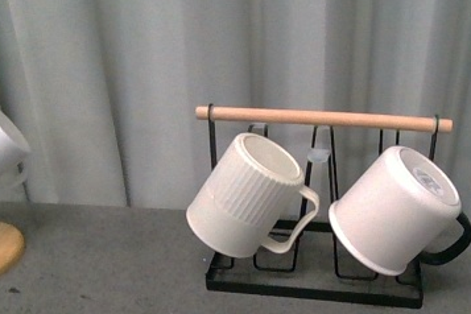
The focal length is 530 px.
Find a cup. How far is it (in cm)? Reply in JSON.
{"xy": [232, 215], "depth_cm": 48.6}
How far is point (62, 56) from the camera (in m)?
0.596
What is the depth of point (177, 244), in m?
0.635
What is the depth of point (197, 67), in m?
0.598
